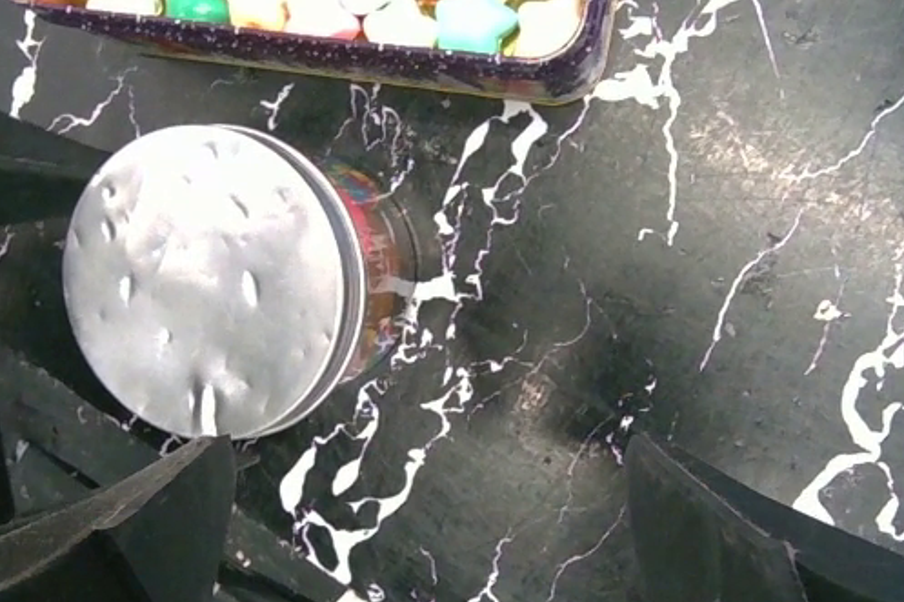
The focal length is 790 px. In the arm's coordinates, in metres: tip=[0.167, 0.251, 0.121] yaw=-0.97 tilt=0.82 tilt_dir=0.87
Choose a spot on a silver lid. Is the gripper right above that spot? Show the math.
Silver lid: at (213, 273)
Going straight down, the gripper lands at: (521, 377)
Error right in the image ~ -0.069 m
Error up in the image ~ 0.034 m
Image right, in the arm's axes = (cos(yaw), sin(yaw)) = (cos(-0.97), sin(-0.97)) = (0.565, -0.825)
Image up, in the arm's axes = (-sin(yaw), cos(yaw)) = (0.825, 0.565)
Move = error right * image right + error up * image up = -0.069 * (0.565, -0.825) + 0.034 * (0.825, 0.565) = (-0.011, 0.076) m
New position = tip + move = (0.167, 0.251) + (-0.011, 0.076) = (0.156, 0.327) m
Distance to move = sqrt((-0.011)**2 + 0.076**2) = 0.077 m
Lined up (within 0.02 m)? 0.077 >= 0.02, so no
